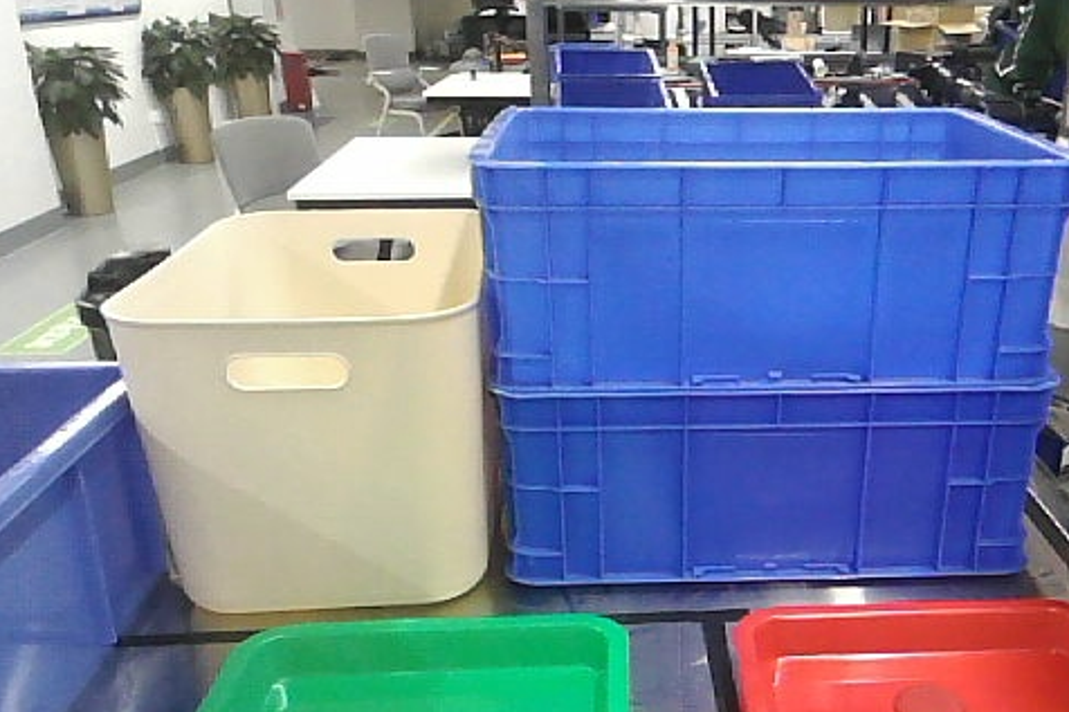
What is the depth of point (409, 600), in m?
0.835
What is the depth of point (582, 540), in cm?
85.3
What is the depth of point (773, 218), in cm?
75.9
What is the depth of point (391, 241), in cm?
105.3
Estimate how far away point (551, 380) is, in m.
0.792
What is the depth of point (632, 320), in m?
0.785
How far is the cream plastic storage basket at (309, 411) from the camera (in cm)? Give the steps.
Real size ≈ 24.2 cm
Endpoints: (133, 414), (485, 408)
Apparent size = √((485 - 133)² + (414 - 408)²) = 352 px
Focal length ≈ 1100 px
Distance = focal length · real size / apparent size = 1100 · 24.2 / 352 = 75.6 cm
